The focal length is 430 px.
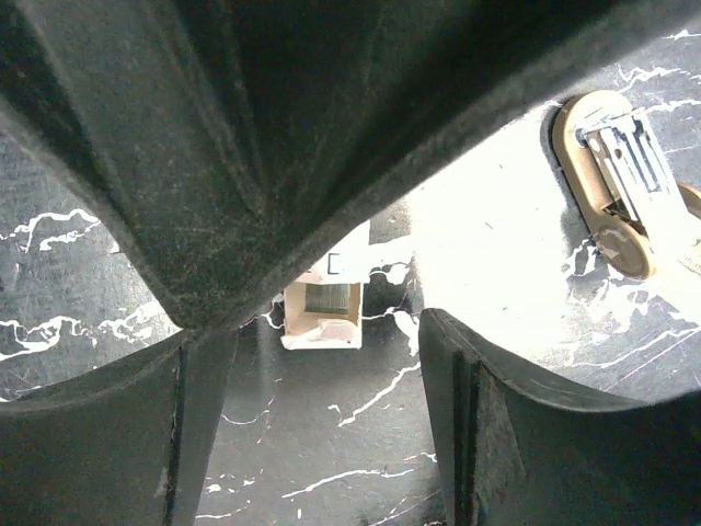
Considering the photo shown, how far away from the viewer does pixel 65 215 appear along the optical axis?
0.471 feet

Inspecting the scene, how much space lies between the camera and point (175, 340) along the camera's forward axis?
108mm

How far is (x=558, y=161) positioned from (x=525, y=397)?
0.117 metres

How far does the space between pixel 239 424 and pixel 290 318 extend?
0.160 feet

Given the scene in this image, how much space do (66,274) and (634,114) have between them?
0.198 m

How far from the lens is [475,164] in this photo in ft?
0.506

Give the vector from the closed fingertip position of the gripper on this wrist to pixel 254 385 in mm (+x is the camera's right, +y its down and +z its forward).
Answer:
(-29, 28, 14)

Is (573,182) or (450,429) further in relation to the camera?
(573,182)

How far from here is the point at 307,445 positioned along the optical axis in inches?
6.71

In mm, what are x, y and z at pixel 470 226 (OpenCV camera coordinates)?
(44, -15, 159)

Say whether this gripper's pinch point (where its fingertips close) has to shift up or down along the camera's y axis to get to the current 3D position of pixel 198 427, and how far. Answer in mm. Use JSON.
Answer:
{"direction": "down", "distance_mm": 25}

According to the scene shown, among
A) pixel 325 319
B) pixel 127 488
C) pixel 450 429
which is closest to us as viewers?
pixel 127 488

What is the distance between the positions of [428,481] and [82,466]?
151 millimetres

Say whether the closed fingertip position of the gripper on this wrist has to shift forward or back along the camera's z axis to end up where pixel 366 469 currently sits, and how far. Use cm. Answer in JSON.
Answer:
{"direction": "forward", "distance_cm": 2.6}

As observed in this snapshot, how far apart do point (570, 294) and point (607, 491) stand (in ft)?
0.427

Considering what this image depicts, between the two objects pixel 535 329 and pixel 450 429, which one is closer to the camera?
pixel 450 429

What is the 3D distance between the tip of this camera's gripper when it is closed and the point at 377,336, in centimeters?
2.5

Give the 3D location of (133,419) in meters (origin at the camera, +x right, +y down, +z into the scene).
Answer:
(-0.039, 0.027, 0.076)

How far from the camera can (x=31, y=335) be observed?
0.151 m

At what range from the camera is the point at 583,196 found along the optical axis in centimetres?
15.4

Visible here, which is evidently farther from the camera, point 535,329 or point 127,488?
point 535,329

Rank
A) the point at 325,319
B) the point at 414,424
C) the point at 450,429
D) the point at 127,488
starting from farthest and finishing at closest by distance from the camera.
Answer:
the point at 414,424
the point at 325,319
the point at 450,429
the point at 127,488

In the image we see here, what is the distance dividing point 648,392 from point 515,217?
0.329 ft

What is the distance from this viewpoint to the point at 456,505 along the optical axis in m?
0.105

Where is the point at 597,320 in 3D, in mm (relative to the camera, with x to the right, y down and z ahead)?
(99, 22, 172)

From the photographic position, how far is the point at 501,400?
0.076 meters

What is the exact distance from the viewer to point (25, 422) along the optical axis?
51 millimetres
